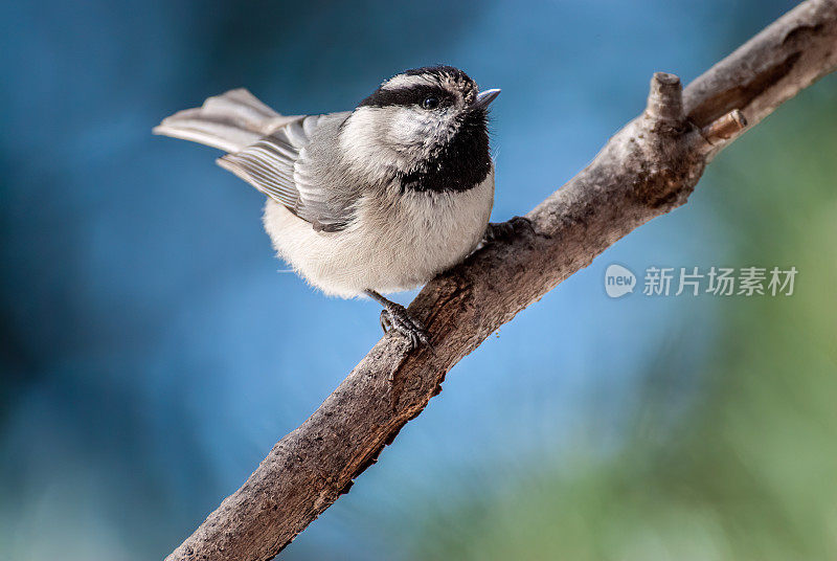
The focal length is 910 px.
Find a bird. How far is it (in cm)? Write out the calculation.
Location: (366, 181)
Endpoints: (153, 131), (520, 219)
Apparent size = sqrt((520 - 153)^2 + (219 - 131)^2) = 377 px
True size ≈ 8.6 cm
Distance = focal length * true size / apparent size = 910 * 8.6 / 377 = 20.8 cm
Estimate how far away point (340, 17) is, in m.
0.292
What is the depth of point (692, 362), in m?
0.218
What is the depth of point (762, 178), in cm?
22.6
